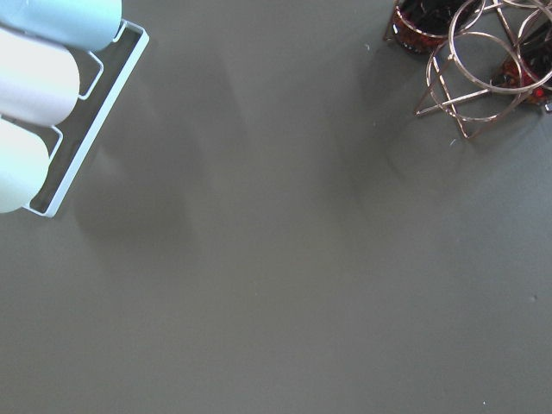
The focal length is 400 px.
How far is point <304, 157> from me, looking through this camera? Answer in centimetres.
42.6cm.
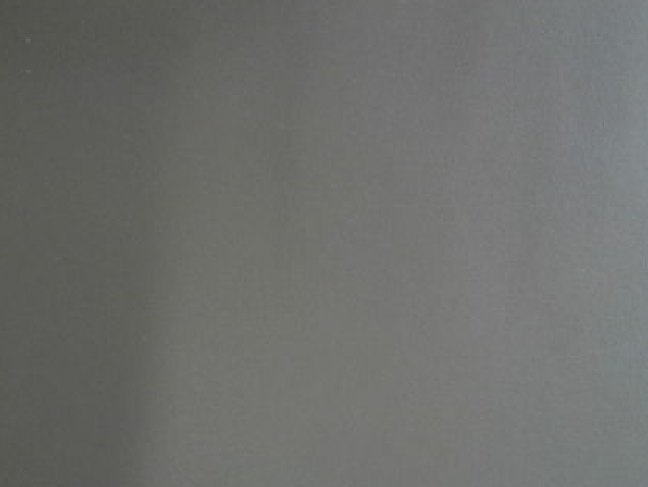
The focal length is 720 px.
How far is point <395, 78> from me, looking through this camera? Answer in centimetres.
28.7cm.
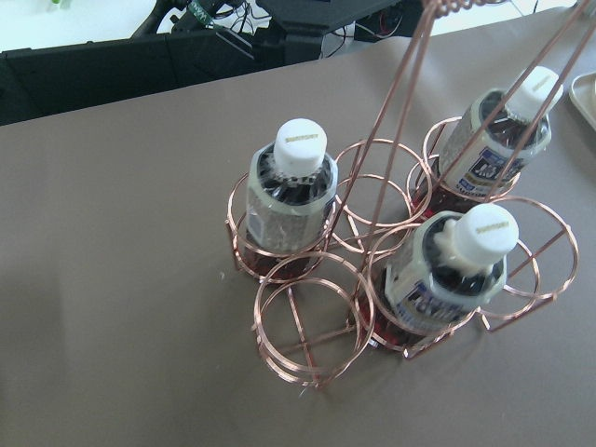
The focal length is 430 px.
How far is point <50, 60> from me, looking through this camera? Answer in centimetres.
52.4cm.
